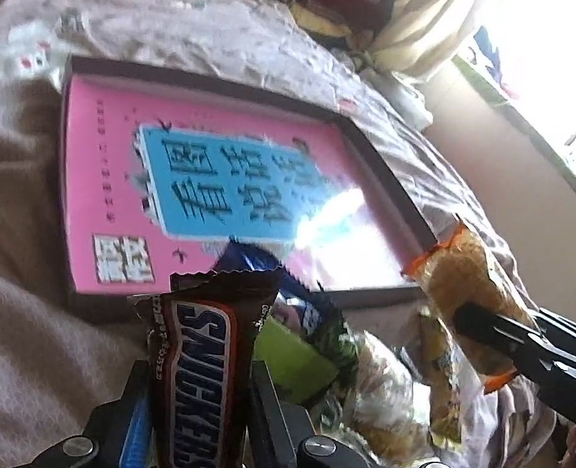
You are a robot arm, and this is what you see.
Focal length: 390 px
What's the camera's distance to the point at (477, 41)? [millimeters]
1856 millimeters

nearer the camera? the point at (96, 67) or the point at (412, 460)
the point at (412, 460)

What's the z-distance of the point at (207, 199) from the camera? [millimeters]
262 millimeters

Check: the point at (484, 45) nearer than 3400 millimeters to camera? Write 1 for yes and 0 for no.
1

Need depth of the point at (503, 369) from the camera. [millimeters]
196 millimeters

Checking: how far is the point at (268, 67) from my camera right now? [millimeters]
555 millimeters

